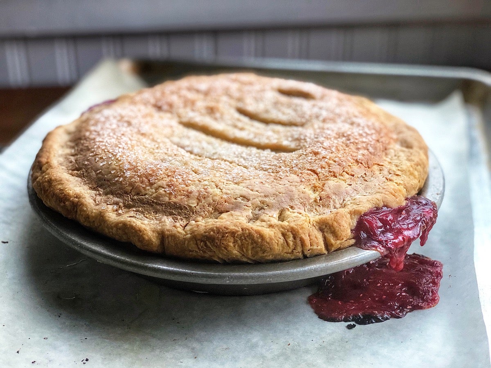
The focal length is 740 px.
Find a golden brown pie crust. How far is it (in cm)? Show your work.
Position in the image: (229, 167)
Opposite edges: (32, 176), (426, 162)
Span in pixels = √((426 − 32)² + (176 − 162)²) = 394 px
Actual span ≈ 23.1 cm
Depth = focal length × actual span / span in pixels = 740 × 23.1 / 394 = 43.4 cm
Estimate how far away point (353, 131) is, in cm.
46.4
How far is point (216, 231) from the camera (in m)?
0.380
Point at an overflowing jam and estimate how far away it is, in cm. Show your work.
Position in the image: (385, 272)
Opposite edges: (339, 321), (436, 205)
Span in pixels = √((436 − 339)² + (321 − 205)²) = 151 px
Actual span ≈ 8.3 cm
Depth = focal length × actual span / span in pixels = 740 × 8.3 / 151 = 40.7 cm
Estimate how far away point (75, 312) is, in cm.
40.1
